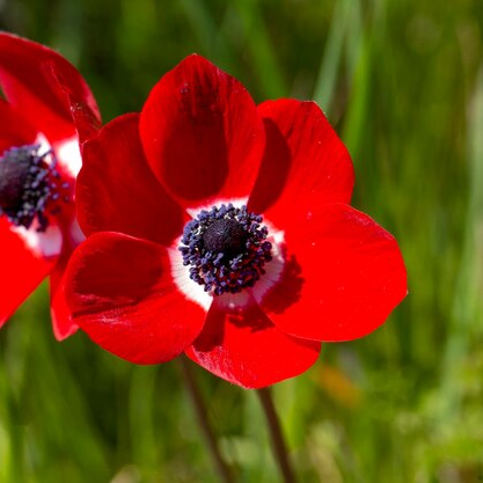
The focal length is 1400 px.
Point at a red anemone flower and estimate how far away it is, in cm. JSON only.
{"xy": [226, 234], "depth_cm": 21.2}
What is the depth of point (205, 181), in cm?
22.0
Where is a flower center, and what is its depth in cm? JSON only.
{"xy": [226, 248], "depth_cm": 21.1}
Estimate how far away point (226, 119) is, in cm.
21.1
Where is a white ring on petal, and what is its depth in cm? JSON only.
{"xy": [257, 286], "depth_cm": 21.6}
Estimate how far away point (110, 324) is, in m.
0.20
